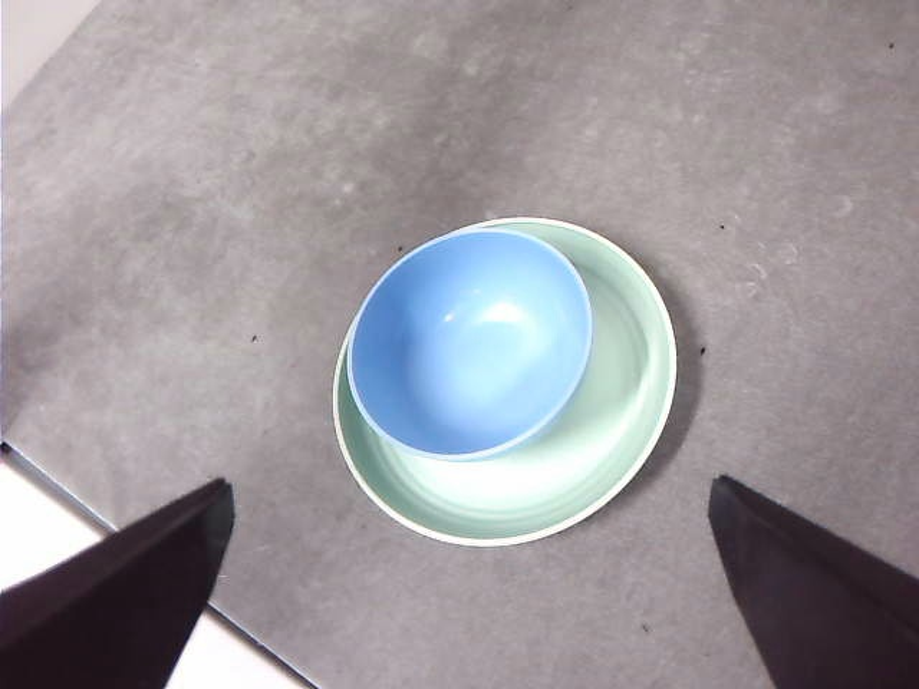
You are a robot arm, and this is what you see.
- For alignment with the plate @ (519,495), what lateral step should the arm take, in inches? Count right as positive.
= +1.0
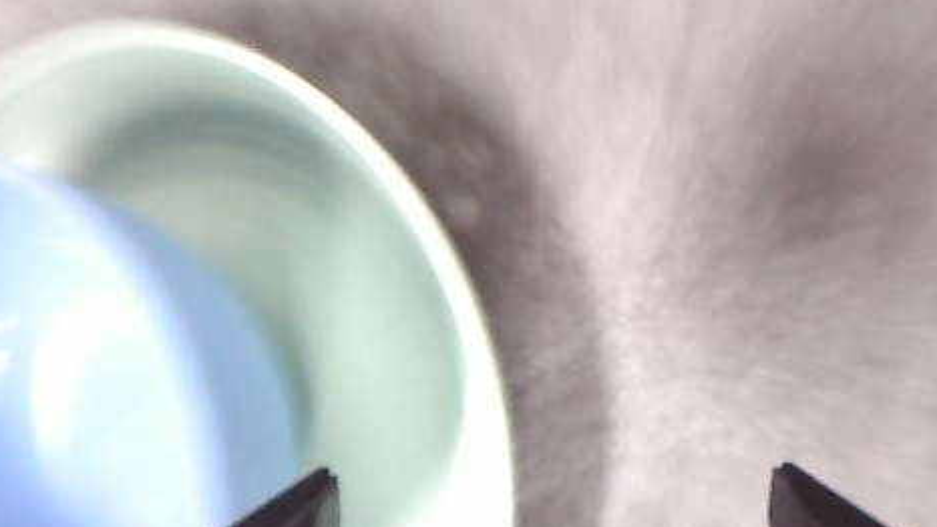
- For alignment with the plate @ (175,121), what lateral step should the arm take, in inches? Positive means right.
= -3.7
